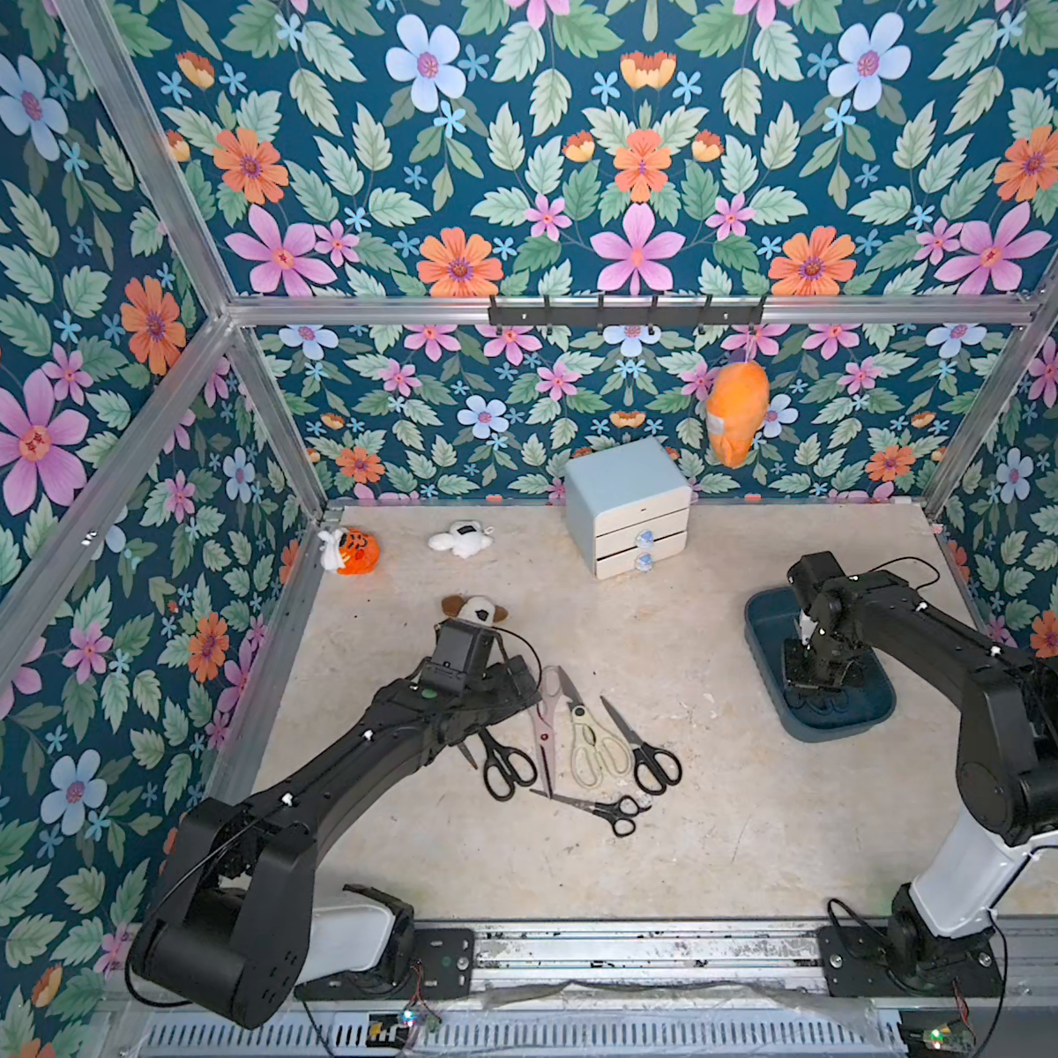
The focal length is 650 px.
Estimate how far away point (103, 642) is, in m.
0.753
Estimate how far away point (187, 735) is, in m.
0.902
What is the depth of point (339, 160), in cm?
81.0
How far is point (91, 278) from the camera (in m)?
0.727
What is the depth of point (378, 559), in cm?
112.4
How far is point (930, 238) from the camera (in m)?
0.889
